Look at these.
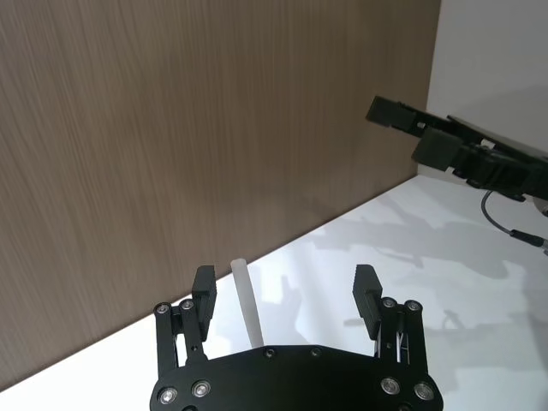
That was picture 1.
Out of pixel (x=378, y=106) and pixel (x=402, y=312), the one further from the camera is pixel (x=378, y=106).
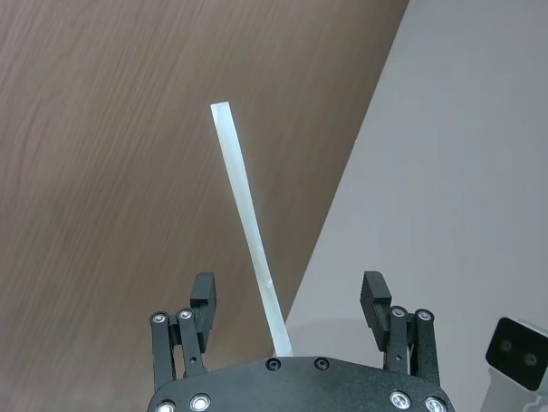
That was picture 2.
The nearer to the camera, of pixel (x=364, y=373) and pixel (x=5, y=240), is pixel (x=364, y=373).
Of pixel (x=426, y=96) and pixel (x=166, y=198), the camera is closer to pixel (x=166, y=198).
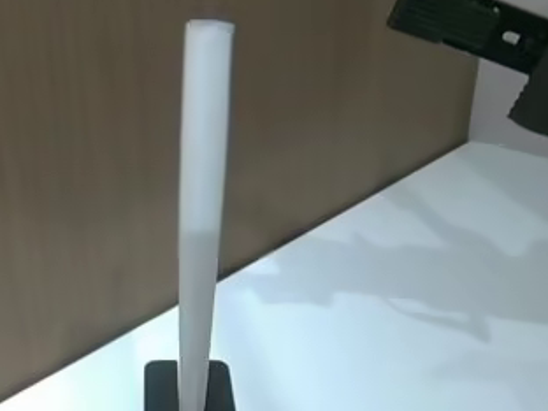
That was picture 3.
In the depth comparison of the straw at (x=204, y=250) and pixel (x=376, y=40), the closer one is the straw at (x=204, y=250).
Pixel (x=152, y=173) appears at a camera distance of 493 mm.
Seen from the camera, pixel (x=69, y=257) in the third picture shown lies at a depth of 454 mm.
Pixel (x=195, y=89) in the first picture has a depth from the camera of 394 mm.
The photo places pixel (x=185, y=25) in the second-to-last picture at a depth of 369 mm.
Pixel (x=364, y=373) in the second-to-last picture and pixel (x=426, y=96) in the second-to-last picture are 788 mm apart.
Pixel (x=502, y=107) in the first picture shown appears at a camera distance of 683 mm.
